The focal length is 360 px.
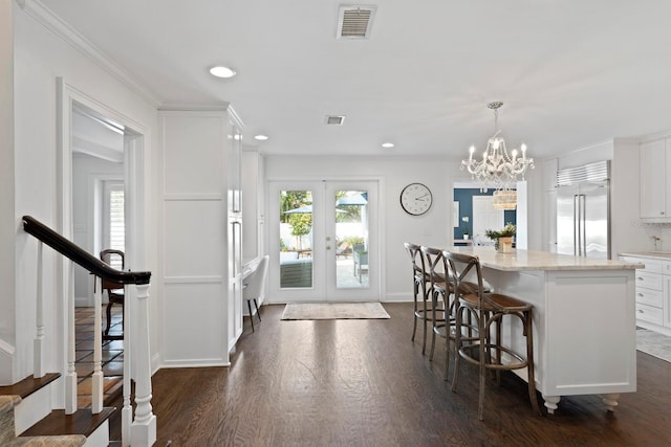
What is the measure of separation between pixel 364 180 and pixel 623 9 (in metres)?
4.22

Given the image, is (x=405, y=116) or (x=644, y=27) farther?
(x=405, y=116)

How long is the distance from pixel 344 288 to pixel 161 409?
3.71 m

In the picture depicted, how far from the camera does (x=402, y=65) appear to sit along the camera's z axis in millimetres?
2516

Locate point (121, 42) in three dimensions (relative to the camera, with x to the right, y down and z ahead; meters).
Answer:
(-1.30, -1.10, 2.22)

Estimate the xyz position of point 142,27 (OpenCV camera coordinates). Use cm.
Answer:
(-109, -110, 204)

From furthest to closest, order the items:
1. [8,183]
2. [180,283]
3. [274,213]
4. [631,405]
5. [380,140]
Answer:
[274,213] → [380,140] → [180,283] → [631,405] → [8,183]

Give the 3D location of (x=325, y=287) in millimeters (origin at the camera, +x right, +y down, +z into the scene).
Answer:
(-163, 1047, 5961)

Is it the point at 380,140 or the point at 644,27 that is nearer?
the point at 644,27

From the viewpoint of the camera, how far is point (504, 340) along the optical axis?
9.61 feet

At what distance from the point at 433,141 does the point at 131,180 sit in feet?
11.9

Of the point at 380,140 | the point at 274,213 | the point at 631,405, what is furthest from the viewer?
the point at 274,213

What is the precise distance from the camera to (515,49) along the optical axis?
2.28 m

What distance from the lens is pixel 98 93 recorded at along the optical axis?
240 cm

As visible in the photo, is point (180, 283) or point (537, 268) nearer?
point (537, 268)

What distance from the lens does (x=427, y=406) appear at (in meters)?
2.57

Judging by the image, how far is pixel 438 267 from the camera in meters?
4.82

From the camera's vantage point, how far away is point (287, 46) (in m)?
2.25

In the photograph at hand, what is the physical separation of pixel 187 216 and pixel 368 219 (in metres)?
3.29

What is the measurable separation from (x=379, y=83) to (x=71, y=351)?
103 inches

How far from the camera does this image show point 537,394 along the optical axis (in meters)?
2.71

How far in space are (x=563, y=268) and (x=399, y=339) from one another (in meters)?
2.09

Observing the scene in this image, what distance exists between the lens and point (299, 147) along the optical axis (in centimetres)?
520
